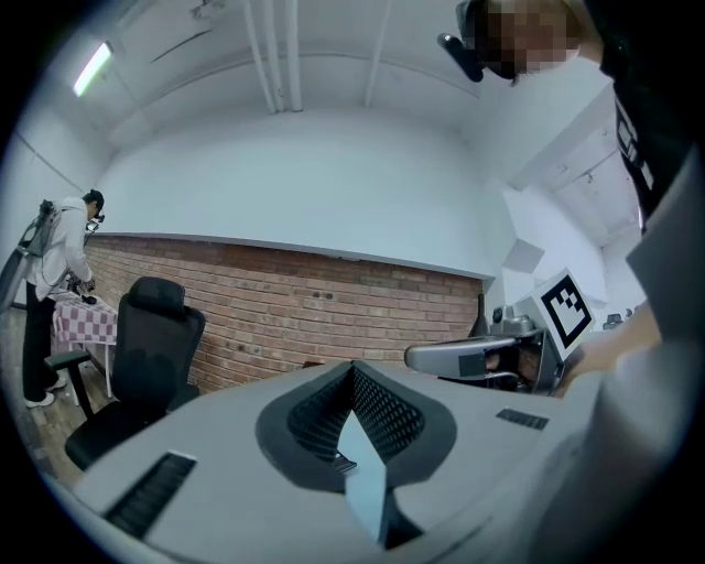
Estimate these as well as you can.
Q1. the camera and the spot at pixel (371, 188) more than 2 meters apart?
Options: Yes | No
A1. No

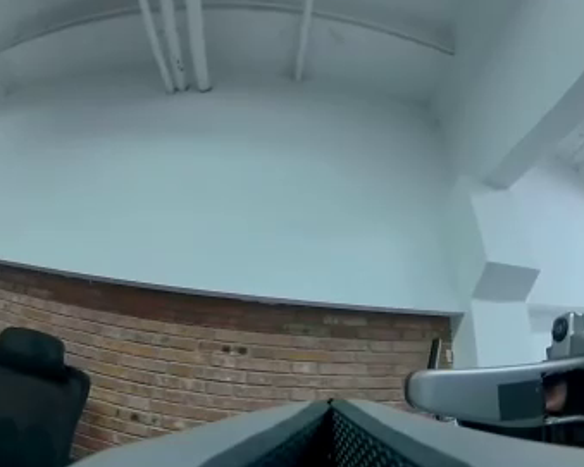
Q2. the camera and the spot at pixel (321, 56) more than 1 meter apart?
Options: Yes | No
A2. Yes

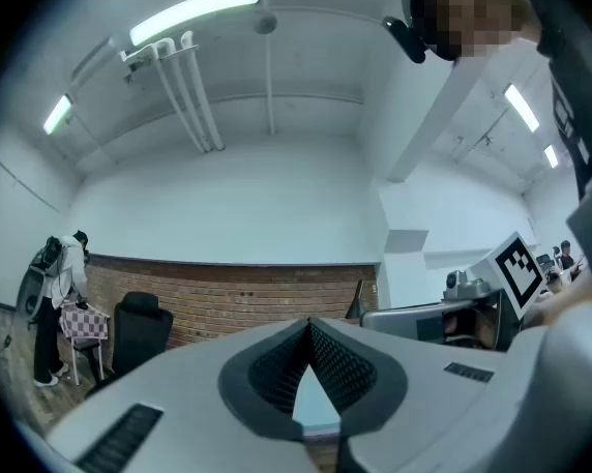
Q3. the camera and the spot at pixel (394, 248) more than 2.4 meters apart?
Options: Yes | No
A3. No

